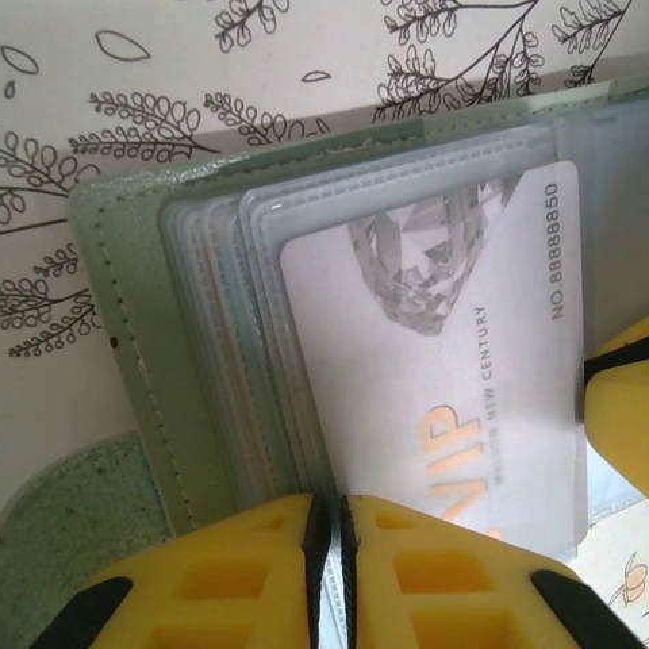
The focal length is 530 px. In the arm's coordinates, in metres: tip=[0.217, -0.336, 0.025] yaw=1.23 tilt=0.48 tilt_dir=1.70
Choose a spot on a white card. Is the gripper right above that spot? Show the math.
White card: at (452, 406)
Going straight down, the gripper lands at: (307, 488)
Gap right in the picture ≈ 0.022 m
Gap up in the picture ≈ 0.019 m
Picture right, in the arm's axes = (cos(yaw), sin(yaw)) = (cos(1.23), sin(1.23)) = (0.334, 0.942)
Picture up, in the arm's axes = (-sin(yaw), cos(yaw)) = (-0.942, 0.334)
Move = gap right × picture right + gap up × picture up = 0.022 × (0.334, 0.942) + 0.019 × (-0.942, 0.334) = (-0.011, 0.027) m
New position = tip + move = (0.217, -0.336) + (-0.011, 0.027) = (0.206, -0.309) m
Length of the move = √((-0.011)² + 0.027²) = 0.029 m
Lined up (within 0.02 m)? 0.029 ≥ 0.02, so no
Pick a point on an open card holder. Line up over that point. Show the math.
Open card holder: at (127, 338)
Going straight down, the gripper lands at: (307, 488)
Gap right in the picture ≈ -0.030 m
Gap up in the picture ≈ 0.036 m
Picture right, in the arm's axes = (cos(yaw), sin(yaw)) = (cos(1.23), sin(1.23)) = (0.334, 0.942)
Picture up, in the arm's axes = (-sin(yaw), cos(yaw)) = (-0.942, 0.334)
Move = gap right × picture right + gap up × picture up = -0.030 × (0.334, 0.942) + 0.036 × (-0.942, 0.334) = (-0.044, -0.016) m
New position = tip + move = (0.217, -0.336) + (-0.044, -0.016) = (0.173, -0.352) m
Length of the move = √((-0.044)² + (-0.016)²) = 0.047 m
Lined up before moving (within 0.02 m)? 0.047 ≥ 0.02, so no
